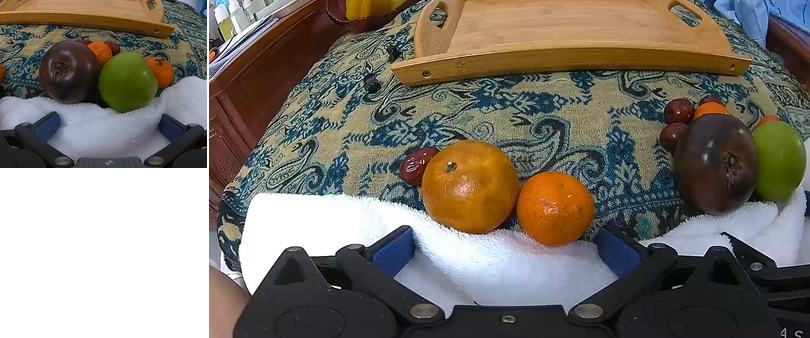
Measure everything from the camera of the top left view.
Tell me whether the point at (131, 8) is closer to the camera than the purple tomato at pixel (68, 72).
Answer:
no
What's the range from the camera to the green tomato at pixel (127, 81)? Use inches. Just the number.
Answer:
5.3
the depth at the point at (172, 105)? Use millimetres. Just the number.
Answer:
149
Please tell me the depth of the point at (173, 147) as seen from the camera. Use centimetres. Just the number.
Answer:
6.6
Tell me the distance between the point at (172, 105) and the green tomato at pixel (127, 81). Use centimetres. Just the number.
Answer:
5.6
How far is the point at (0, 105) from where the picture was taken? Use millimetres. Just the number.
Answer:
145
